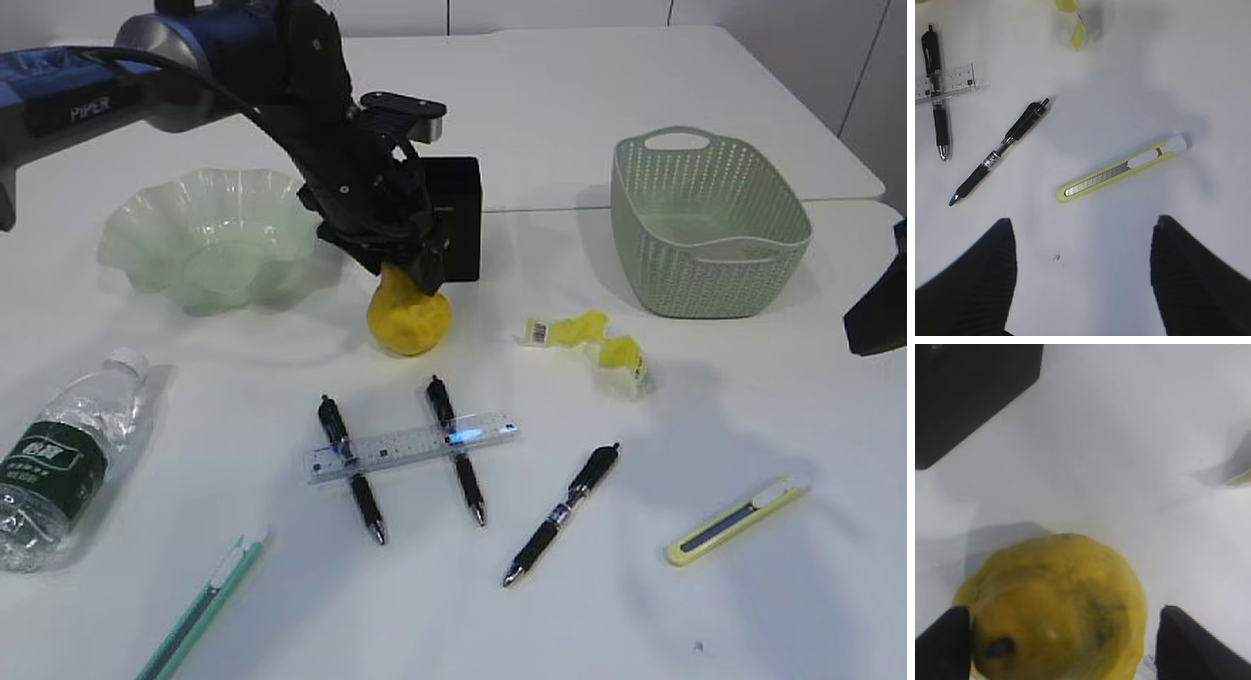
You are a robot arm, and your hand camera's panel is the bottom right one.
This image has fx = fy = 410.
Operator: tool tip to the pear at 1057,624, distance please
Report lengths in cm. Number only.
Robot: 1.5
